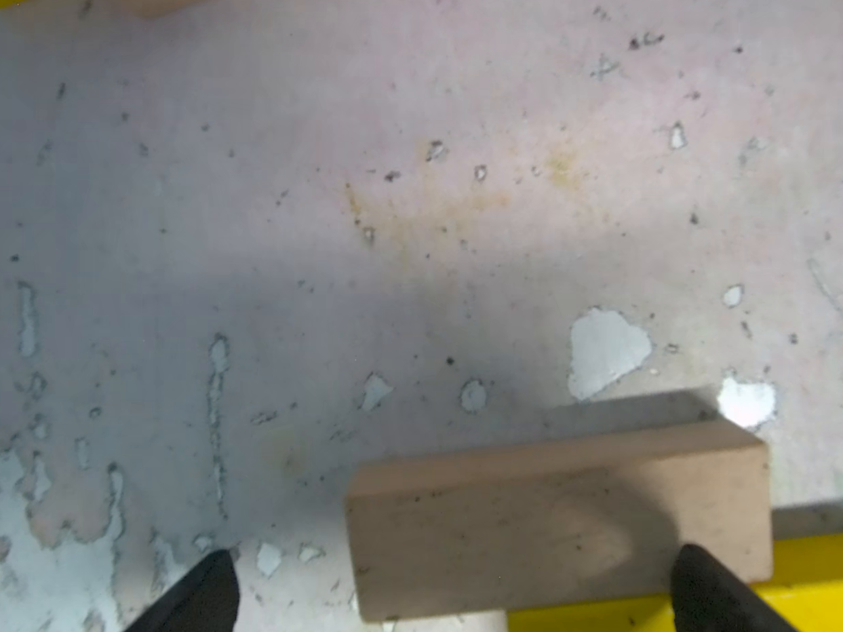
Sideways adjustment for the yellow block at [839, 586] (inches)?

right: 3.3 inches

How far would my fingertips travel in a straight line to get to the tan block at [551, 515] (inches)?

approx. 0.9 inches

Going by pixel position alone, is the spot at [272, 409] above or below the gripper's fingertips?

above

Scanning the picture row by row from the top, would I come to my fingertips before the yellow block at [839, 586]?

yes

